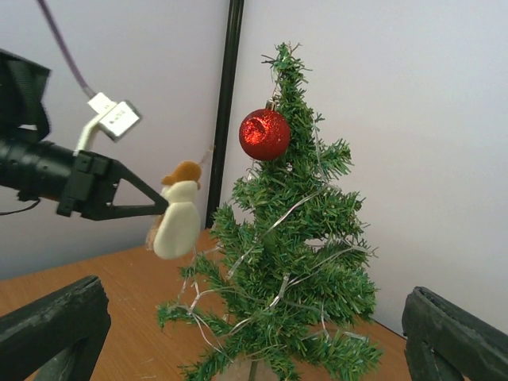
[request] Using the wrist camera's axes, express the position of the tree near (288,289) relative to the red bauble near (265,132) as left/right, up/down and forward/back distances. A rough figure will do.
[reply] 1 in to the right / 6 in down / 2 in forward
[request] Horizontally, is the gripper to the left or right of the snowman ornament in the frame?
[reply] right
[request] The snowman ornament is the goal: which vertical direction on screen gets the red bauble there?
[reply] down
